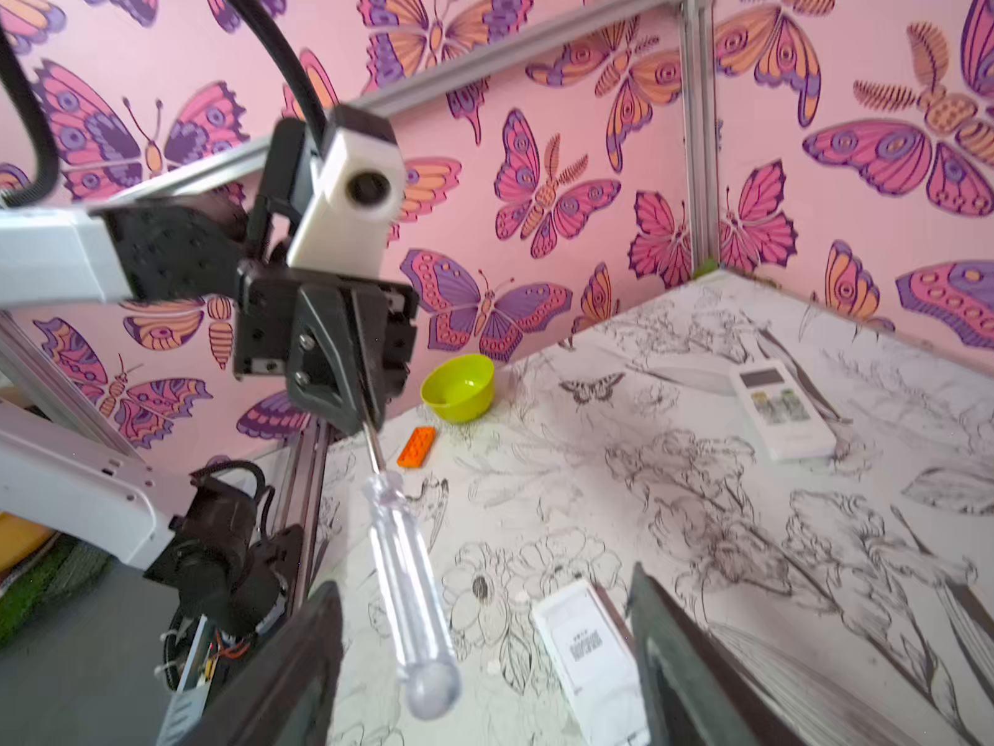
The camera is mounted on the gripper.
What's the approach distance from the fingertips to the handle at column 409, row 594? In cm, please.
2.1 centimetres

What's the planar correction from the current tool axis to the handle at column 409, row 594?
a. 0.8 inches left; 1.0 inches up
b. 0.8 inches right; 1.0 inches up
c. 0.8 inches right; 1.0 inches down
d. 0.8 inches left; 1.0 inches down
d. 0.8 inches left; 1.0 inches down

